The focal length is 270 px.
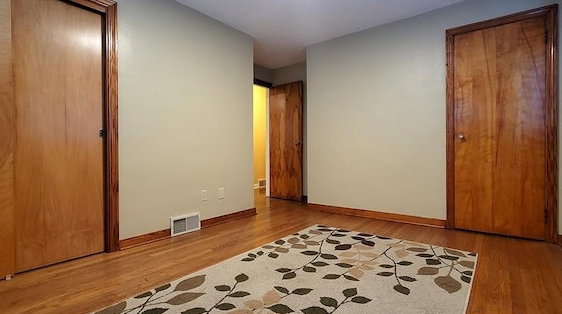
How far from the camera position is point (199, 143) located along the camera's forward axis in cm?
286

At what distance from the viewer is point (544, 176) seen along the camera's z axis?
221cm

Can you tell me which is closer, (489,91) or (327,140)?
(489,91)

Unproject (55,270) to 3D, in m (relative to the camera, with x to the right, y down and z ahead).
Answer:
(-1.53, 0.77, 1.91)

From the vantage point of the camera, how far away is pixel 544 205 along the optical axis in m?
2.21

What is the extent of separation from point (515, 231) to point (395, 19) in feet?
7.96

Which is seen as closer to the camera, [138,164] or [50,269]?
[50,269]

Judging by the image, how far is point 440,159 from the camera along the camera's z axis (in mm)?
2694

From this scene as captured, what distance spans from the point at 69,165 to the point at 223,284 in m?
1.48

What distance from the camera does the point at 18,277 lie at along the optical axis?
1.81 metres

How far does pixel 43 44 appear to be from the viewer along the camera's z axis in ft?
6.40

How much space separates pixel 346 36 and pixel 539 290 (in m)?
3.02

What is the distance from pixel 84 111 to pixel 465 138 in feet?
11.0

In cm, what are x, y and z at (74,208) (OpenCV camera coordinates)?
(-154, 38, 209)

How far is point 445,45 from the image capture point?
2661 mm

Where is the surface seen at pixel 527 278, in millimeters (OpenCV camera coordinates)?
(1509, 742, 1589)

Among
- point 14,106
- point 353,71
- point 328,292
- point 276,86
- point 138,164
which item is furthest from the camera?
point 276,86

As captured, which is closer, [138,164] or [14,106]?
[14,106]

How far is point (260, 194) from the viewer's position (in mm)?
5159

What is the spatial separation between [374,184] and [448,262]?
1375 mm

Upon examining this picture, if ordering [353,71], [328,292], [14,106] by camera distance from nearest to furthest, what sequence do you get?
1. [328,292]
2. [14,106]
3. [353,71]

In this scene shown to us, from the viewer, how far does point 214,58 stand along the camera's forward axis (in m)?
3.00

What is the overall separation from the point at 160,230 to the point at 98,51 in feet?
5.21
